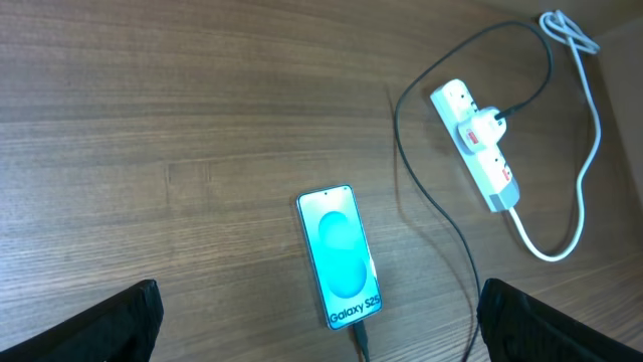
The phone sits 36 centimeters from the camera.
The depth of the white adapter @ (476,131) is 44 centimeters.
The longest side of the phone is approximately 15 centimeters.
